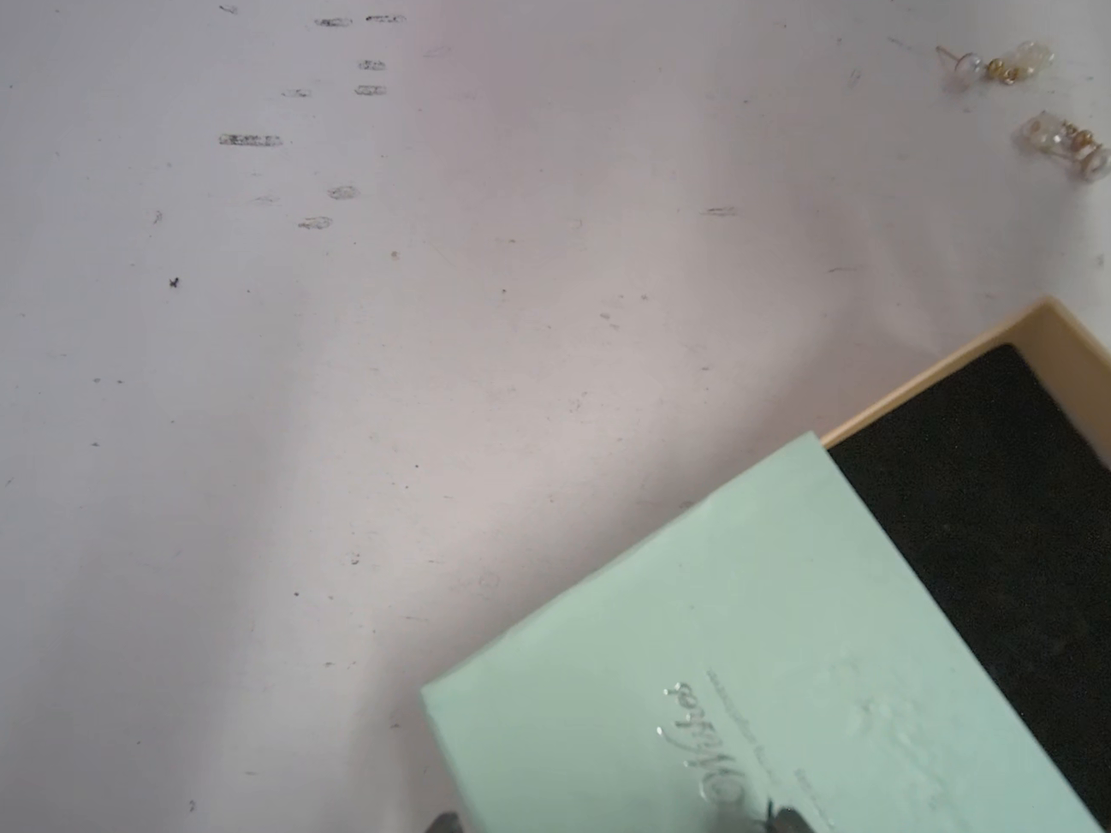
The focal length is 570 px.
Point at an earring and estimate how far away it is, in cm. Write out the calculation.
Pixel: (1010, 68)
Opposite edges: (952, 66), (1051, 61)
Size in the image = sqrt((1051 - 952)**2 + (66 - 61)**2) = 99 px
Real size ~ 3.1 cm
Depth = focal length * real size / size in the image = 570 * 3.1 / 99 = 17.8 cm
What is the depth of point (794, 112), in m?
0.186
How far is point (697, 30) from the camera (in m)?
0.199
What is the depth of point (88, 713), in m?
0.149
